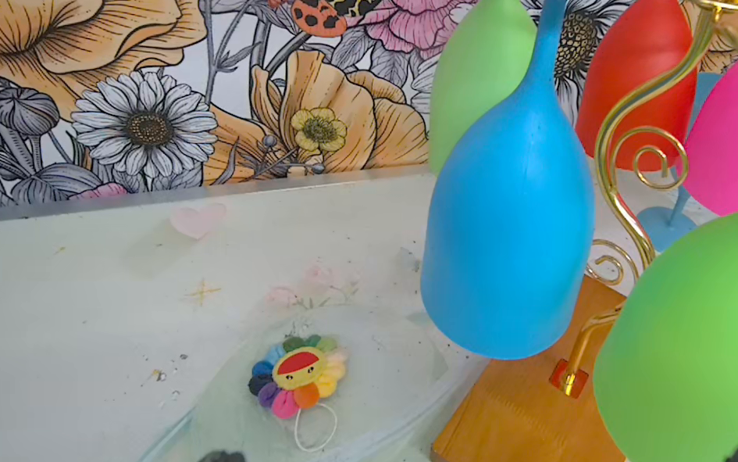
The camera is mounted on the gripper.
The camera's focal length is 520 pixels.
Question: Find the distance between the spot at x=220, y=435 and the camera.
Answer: 0.432 meters

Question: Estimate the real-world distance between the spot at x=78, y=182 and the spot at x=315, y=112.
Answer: 0.254 meters

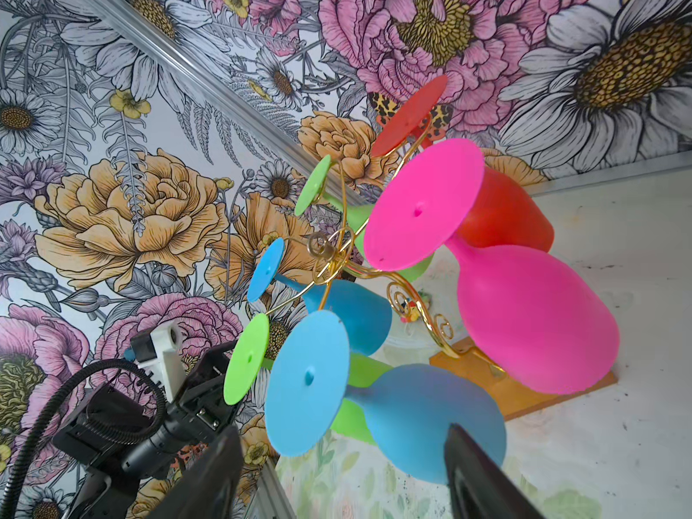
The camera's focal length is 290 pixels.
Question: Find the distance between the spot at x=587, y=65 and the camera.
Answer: 0.359 meters

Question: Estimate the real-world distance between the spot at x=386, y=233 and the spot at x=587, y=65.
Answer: 0.383 meters

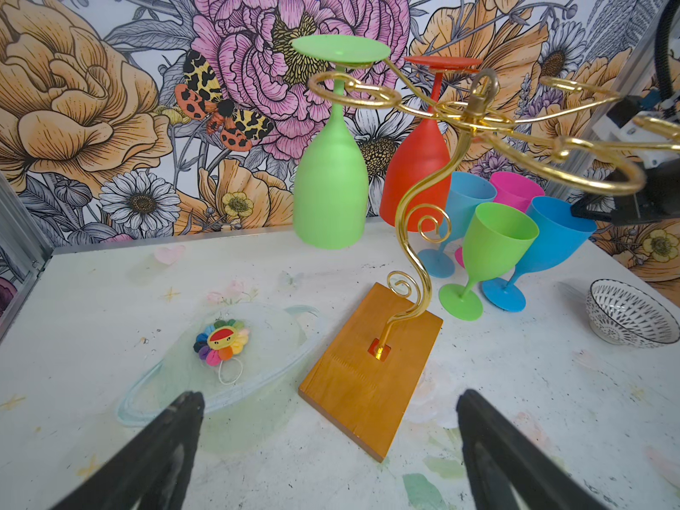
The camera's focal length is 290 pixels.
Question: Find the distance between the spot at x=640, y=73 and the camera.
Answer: 0.622 meters

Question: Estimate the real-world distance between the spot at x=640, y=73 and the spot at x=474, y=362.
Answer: 0.696 meters

